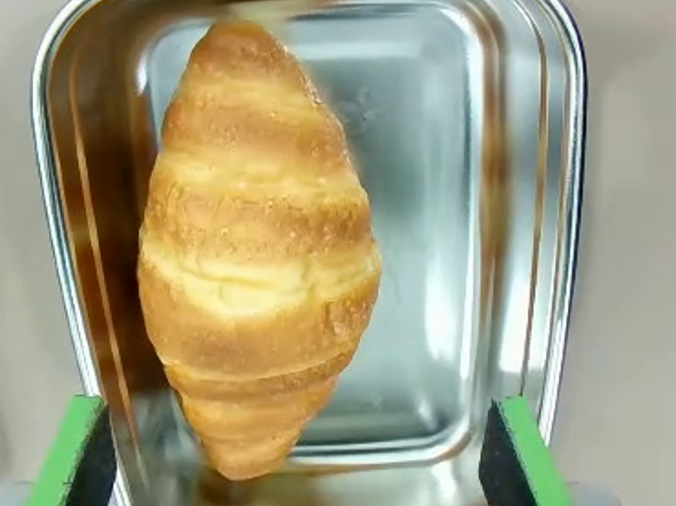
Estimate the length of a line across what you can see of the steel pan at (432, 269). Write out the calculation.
Actual span ~ 12.8 cm
Opposite edges: (60, 280), (574, 250)
Span in pixels = sqrt((574 - 60)**2 + (280 - 250)**2) = 515 px
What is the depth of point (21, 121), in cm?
20.2
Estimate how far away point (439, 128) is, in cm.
19.8
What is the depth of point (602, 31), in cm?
18.6
